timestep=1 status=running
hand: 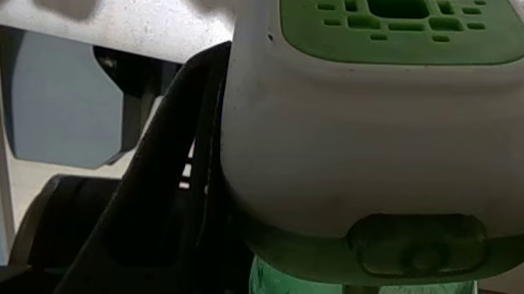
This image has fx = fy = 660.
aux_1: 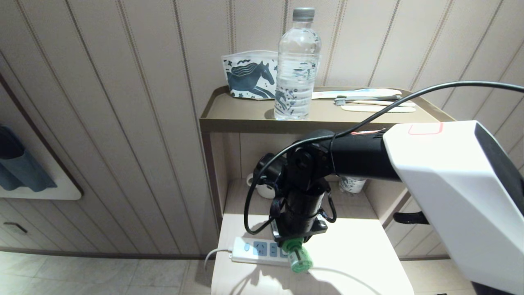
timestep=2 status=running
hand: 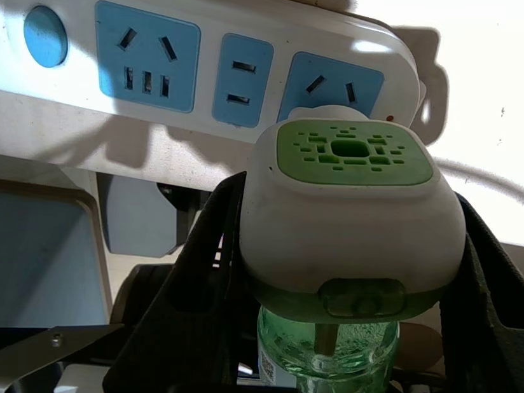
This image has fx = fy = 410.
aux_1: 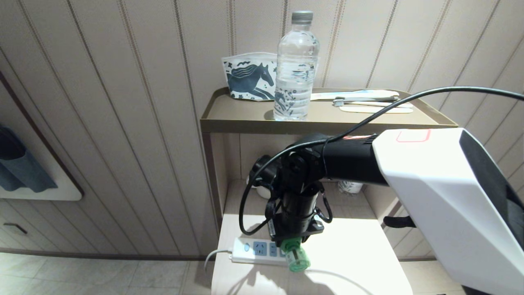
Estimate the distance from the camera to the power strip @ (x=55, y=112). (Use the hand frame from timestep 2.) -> 20.4 cm
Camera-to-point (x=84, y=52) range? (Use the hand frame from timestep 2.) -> 15.8 cm
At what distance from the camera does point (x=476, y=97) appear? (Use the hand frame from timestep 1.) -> 9.0 cm
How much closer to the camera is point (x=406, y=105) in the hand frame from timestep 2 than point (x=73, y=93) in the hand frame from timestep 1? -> 72.8 cm
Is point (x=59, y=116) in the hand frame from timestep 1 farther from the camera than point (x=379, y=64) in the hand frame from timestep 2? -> Yep
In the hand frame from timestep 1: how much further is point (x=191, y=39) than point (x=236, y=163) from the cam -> 13.9 cm
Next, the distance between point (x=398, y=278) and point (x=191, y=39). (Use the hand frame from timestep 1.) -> 15.9 cm
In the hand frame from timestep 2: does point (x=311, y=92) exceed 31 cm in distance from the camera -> Nope
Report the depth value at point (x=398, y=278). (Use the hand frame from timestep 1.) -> 9.3 cm
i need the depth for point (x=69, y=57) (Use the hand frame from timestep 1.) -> 84.2 cm
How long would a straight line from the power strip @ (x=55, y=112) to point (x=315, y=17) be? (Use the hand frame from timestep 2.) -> 13.1 cm
